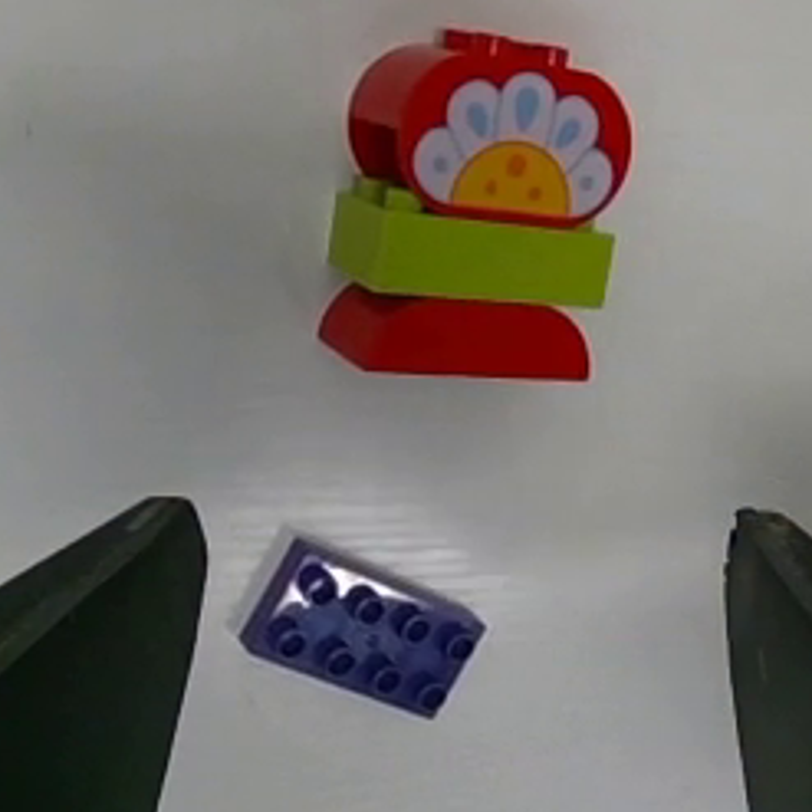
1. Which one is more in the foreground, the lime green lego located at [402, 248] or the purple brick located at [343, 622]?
The lime green lego.
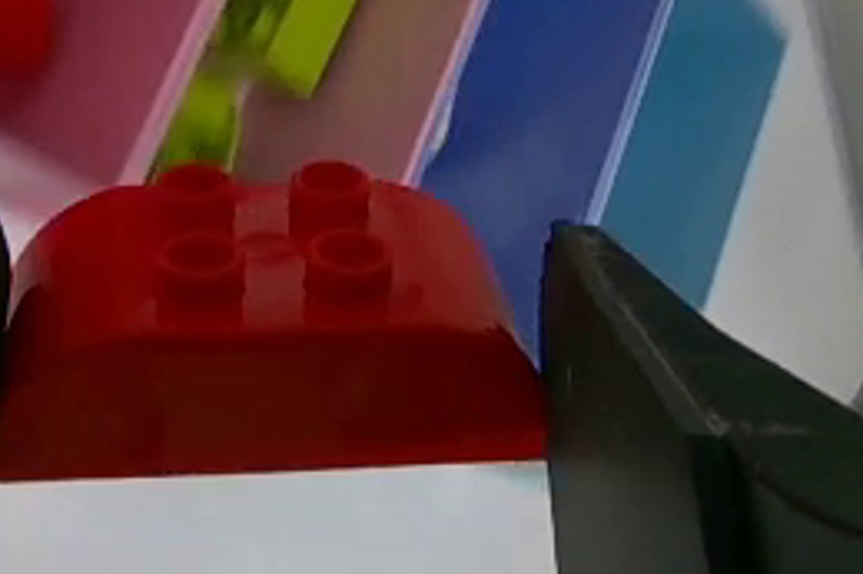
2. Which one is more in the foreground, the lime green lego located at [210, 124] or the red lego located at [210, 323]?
The red lego.
